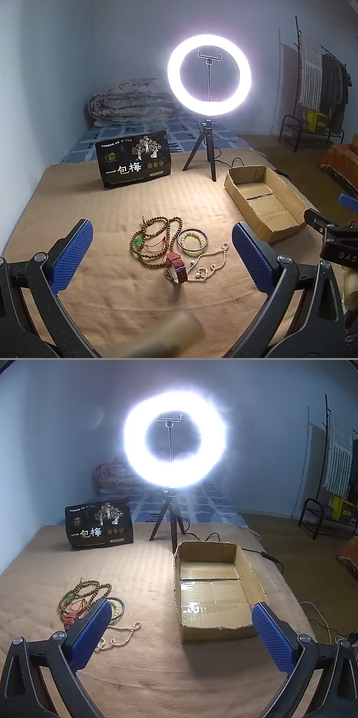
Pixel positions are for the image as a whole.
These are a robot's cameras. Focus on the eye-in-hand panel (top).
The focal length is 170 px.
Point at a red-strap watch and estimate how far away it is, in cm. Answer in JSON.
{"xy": [176, 266], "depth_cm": 25.9}
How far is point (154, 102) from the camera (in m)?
1.195
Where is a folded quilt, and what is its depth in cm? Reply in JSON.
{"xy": [133, 102], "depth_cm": 116.7}
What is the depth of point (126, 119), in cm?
121.5
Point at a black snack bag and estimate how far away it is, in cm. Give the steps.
Pixel: (133, 159)
Opposite edges: (98, 166), (170, 152)
Apparent size = √((170 − 98)² + (166 − 152)²) = 73 px
True size ≈ 24.0 cm
Distance from the camera = focal length × true size / apparent size = 170 × 24.0 / 73 = 55.9 cm
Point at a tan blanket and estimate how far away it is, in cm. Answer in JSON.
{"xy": [111, 209], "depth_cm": 45.6}
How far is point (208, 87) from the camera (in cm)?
45.7
